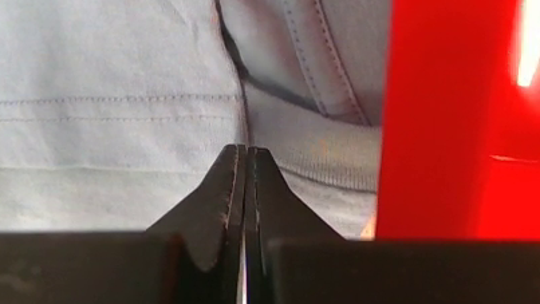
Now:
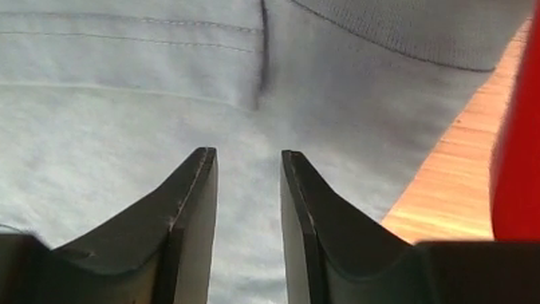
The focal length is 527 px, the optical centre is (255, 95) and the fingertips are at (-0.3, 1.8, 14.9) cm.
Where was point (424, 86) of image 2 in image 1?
[331, 206]
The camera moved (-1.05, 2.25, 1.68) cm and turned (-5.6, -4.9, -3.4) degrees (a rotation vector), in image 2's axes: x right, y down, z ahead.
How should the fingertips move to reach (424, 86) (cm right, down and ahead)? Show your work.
Same point in image 1: (331, 206)
Lens distortion: small
With the camera's turn undone = (331, 206) rotated by (5.6, 4.9, 3.4) degrees = (371, 160)
Parallax in y = 160 - 86 = 74 px
Pixels from centre = 160 - 95 = 65 px
Depth = (focal length × move down - pixels from centre × move ahead) / parallax = (527 × 2.25 - 65 × 1.68) / 74 = (1185.75 - 109.2) / 74 = 1076.55 / 74 = 14.5 cm
Right of the camera = (x - centre x) × depth / focal length = (424 - 255) × 14.5 / 527 = 4.6 cm
Down from the camera = (y - centre y) × depth / focal length = (86 - 95) × 14.5 / 527 = -0.2 cm
From the fingertips = (right, down, depth) - fingertips = (4.6, -0.2, 14.5) - (-0.3, 1.8, 14.9) = (4.9, -2.0, -0.4) cm
If I closed now, would that point be between the fingertips? maybe
